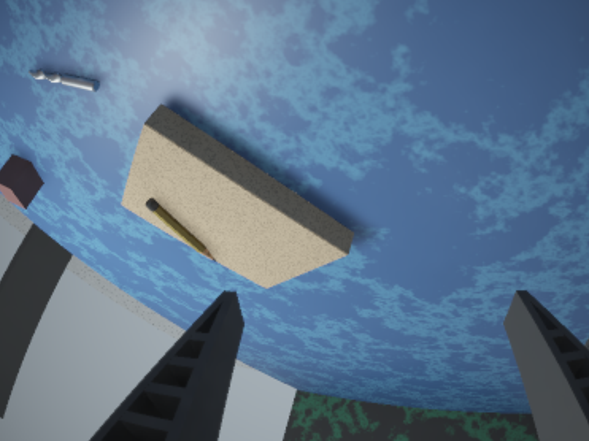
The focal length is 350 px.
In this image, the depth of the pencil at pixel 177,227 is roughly 29.6 centimetres.
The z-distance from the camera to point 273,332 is 58.9 centimetres.
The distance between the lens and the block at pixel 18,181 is 34.0 centimetres.
